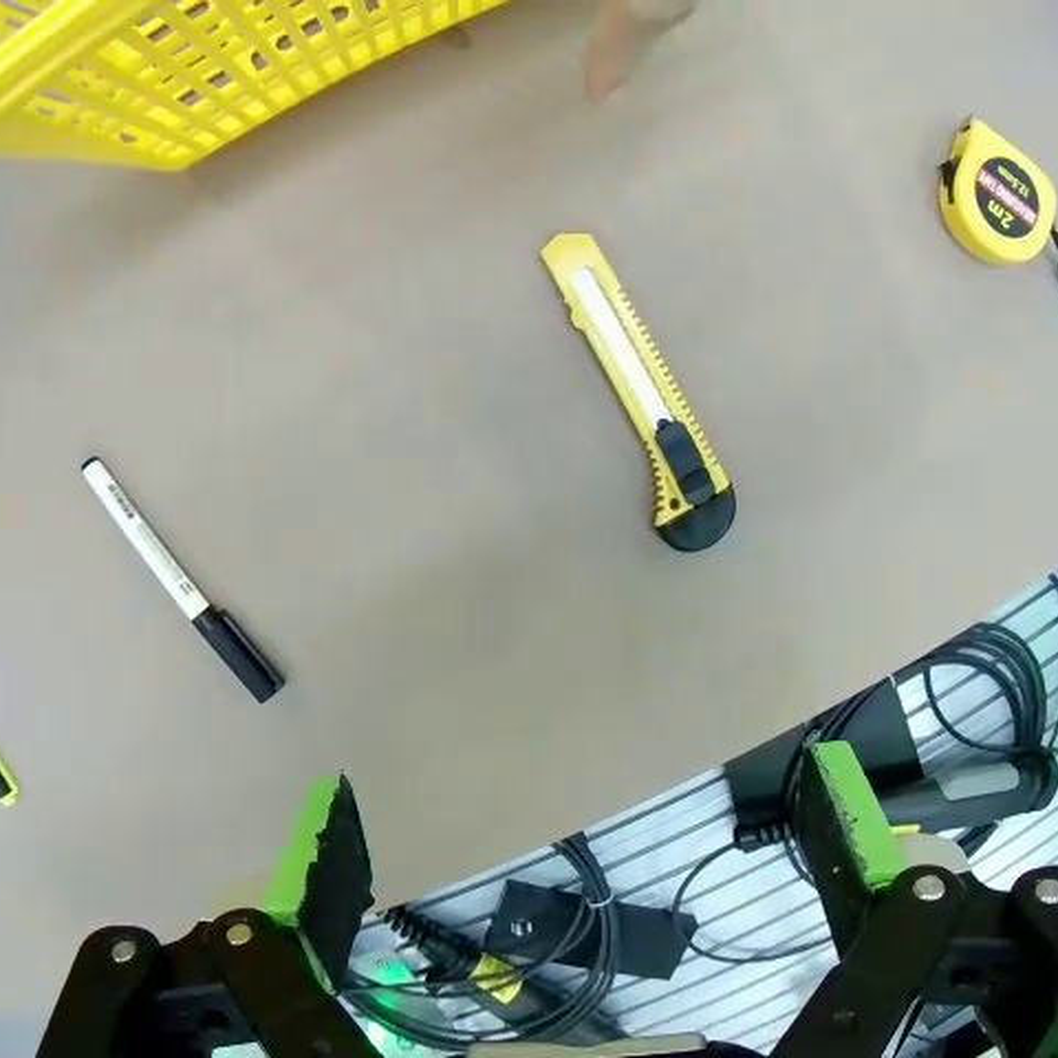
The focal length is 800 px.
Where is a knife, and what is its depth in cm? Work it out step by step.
Position in the image: (644, 395)
Edges: (580, 235), (710, 546)
Size in pixels = √((710 - 580)² + (546 - 235)²) = 337 px
Actual size ≈ 14.3 cm
Distance = focal length × actual size / size in pixels = 800 × 14.3 / 337 = 33.9 cm
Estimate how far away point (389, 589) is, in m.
0.349
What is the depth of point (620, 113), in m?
0.309
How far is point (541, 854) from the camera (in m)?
0.532
